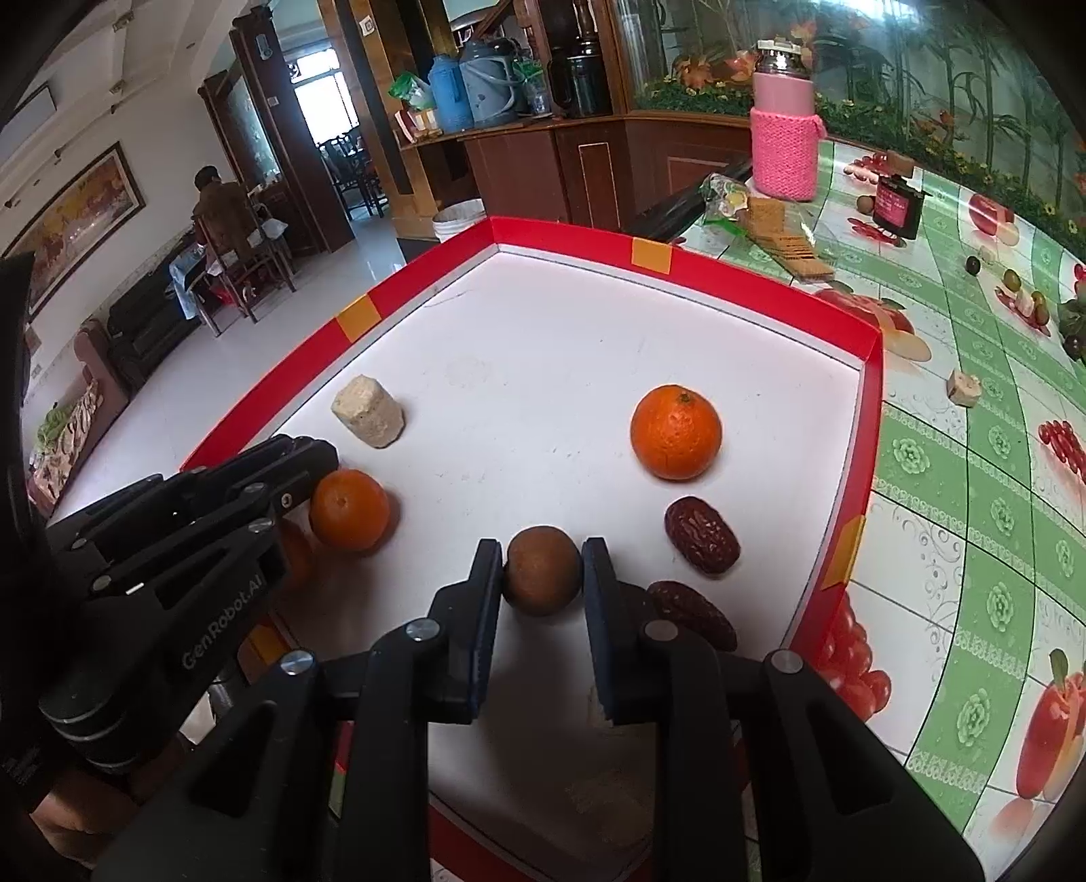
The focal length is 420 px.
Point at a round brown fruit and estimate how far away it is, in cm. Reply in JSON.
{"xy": [544, 570], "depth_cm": 11.1}
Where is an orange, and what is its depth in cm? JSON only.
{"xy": [350, 509], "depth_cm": 13.4}
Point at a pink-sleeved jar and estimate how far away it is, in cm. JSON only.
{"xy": [784, 128], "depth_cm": 26.5}
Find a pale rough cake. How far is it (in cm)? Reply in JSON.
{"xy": [370, 410], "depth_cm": 16.6}
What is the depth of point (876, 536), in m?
0.120
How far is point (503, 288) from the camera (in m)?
0.245
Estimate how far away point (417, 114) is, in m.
1.289
